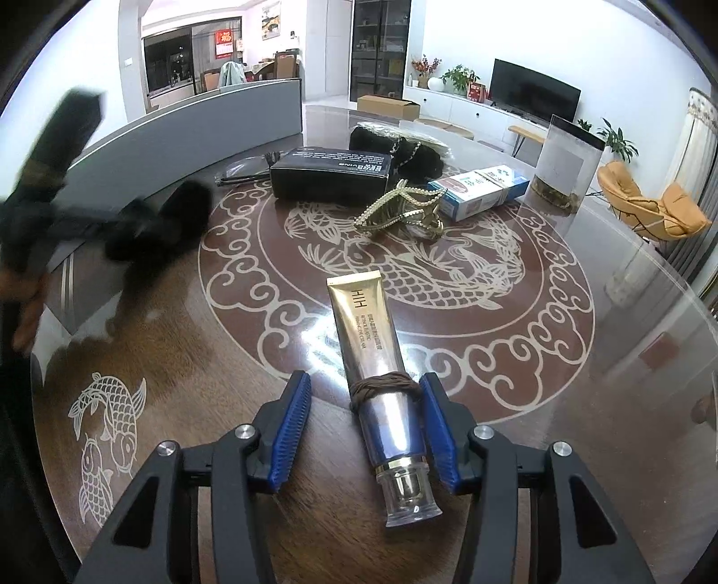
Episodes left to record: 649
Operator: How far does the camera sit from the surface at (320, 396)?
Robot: 127 mm
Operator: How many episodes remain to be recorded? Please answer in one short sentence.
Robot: There are 649 episodes left to record.
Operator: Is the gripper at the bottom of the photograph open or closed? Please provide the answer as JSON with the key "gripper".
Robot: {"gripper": "open"}
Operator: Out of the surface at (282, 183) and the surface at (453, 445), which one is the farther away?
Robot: The surface at (282, 183)
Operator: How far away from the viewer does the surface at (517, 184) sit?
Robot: 249 mm
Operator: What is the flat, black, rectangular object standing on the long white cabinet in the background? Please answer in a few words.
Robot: A flat-screen television
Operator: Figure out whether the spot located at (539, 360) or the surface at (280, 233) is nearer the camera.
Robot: The spot located at (539, 360)
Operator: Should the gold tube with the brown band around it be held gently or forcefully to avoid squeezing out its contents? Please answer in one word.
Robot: Gently
